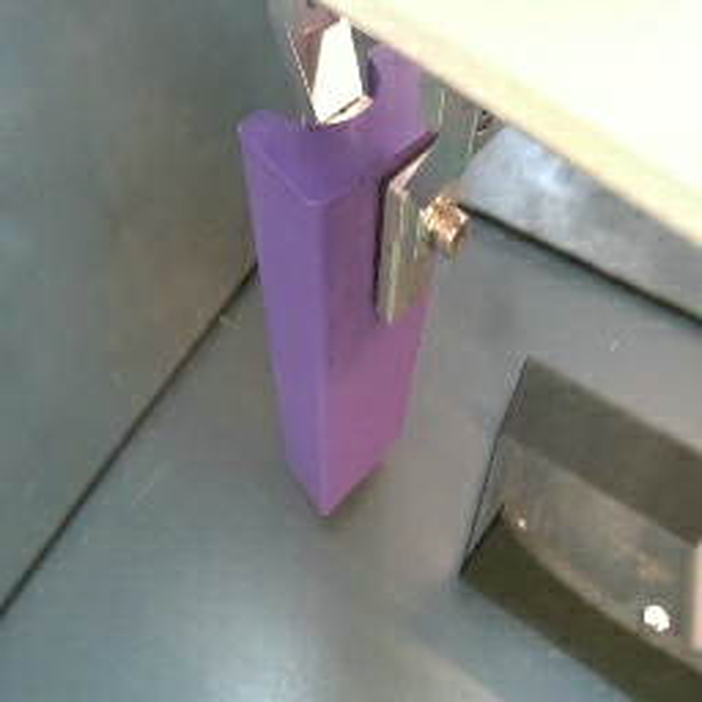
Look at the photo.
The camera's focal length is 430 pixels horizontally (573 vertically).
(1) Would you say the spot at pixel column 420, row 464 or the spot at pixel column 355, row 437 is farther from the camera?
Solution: The spot at pixel column 420, row 464
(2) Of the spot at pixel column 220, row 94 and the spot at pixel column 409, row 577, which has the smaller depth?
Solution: The spot at pixel column 409, row 577
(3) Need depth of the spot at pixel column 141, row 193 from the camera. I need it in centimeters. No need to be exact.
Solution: About 28 centimeters
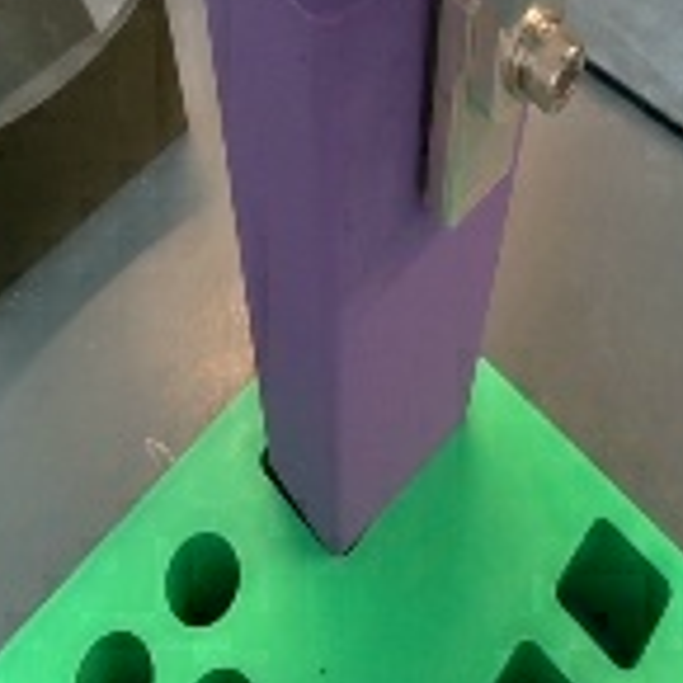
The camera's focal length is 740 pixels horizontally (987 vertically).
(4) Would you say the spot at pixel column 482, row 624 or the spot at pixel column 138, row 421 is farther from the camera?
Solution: The spot at pixel column 138, row 421
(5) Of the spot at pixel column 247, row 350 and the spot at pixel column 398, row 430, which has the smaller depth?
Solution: The spot at pixel column 398, row 430
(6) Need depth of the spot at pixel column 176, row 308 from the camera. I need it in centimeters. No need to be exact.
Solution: About 33 centimeters
